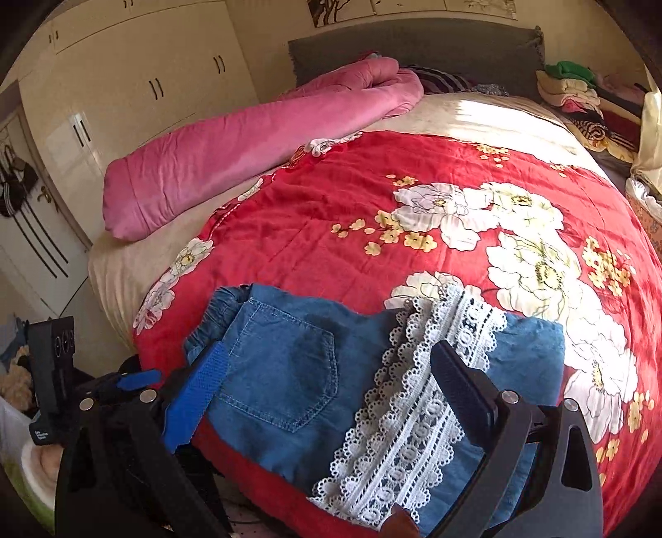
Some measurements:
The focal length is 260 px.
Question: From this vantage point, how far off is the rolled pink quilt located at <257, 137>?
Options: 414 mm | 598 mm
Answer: 598 mm

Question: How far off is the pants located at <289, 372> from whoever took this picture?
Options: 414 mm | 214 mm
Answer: 214 mm

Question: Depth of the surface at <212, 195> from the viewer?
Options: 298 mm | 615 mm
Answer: 615 mm

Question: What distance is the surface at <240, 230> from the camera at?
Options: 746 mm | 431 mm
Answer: 431 mm

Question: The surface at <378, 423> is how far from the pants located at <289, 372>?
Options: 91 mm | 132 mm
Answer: 91 mm

